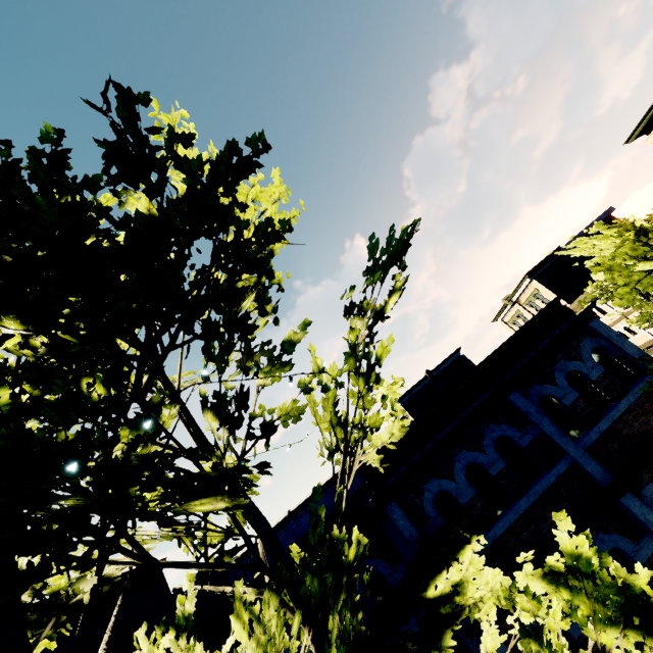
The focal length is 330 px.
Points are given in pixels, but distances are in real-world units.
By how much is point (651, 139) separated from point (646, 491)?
26.6 meters

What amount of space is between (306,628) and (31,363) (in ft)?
15.0

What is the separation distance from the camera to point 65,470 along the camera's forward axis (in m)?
2.58

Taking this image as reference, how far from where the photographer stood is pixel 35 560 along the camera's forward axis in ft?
14.8

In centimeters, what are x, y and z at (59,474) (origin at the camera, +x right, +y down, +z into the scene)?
(-215, 120, 263)

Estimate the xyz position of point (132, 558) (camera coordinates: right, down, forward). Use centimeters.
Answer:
(-212, 253, 356)

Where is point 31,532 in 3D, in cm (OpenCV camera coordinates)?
(-300, 209, 332)

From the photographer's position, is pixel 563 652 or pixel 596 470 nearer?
pixel 563 652

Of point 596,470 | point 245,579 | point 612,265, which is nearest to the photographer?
point 612,265

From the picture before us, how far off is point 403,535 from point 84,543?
21.3 ft

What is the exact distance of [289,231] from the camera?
392cm

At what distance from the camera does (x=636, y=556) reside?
6598mm

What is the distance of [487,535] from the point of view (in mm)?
6953

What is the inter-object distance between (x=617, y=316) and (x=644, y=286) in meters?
33.7

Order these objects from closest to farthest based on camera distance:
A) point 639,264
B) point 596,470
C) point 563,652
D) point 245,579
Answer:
point 563,652
point 639,264
point 596,470
point 245,579

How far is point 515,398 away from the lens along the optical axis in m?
7.97

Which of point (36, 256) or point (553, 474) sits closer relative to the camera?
point (36, 256)

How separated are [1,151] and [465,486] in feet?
30.4

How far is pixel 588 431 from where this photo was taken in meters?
7.69

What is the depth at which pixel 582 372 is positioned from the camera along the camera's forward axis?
8.19 metres

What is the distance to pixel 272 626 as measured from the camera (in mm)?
3436

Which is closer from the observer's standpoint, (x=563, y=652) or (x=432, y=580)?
(x=563, y=652)

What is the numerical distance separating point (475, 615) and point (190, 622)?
401cm
